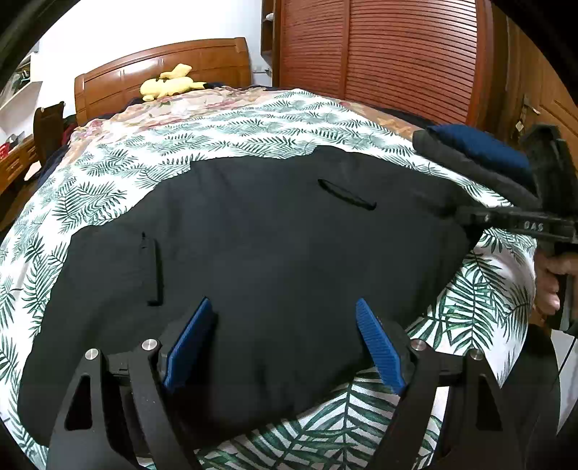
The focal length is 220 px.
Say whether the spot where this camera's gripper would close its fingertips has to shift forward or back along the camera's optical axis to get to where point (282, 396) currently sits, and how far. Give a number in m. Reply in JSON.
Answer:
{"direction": "back", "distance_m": 0.036}

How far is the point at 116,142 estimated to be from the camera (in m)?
0.565

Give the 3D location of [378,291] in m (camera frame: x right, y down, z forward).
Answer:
(0.061, 0.031, 0.133)

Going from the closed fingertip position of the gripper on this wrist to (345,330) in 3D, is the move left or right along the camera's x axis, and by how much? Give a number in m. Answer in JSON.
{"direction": "right", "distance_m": 0.035}

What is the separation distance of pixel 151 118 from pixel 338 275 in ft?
4.018

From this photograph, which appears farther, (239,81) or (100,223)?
(239,81)

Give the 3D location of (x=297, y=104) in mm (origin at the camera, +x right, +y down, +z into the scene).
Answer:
(51, -503, 696)

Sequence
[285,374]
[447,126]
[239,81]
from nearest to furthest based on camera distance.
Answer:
1. [285,374]
2. [447,126]
3. [239,81]

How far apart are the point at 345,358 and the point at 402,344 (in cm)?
4.5

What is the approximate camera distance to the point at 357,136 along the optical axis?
480 mm

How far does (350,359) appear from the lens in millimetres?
108

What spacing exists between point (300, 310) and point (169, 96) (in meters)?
1.483

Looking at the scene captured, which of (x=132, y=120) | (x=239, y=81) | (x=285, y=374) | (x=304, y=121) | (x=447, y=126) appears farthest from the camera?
(x=239, y=81)

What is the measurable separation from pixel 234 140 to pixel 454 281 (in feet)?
1.584

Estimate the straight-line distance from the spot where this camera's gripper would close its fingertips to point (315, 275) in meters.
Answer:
0.027

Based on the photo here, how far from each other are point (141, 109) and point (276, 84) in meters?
0.924

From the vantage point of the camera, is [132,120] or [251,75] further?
[251,75]

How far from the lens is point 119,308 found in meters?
0.113

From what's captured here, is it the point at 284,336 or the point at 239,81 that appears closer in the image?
the point at 284,336

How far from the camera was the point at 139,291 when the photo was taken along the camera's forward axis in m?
0.125

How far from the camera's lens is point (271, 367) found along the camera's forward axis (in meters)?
0.101

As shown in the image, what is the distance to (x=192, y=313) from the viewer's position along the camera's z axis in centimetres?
9.5

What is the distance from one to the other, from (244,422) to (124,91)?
175.3 centimetres

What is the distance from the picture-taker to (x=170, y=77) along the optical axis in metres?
1.023

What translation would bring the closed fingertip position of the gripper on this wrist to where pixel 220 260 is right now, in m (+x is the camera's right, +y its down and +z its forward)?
(-0.045, -0.023, 0.024)

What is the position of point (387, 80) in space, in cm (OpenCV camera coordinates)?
(41.7, -66.0, 65.1)

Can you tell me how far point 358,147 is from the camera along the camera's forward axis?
431 millimetres
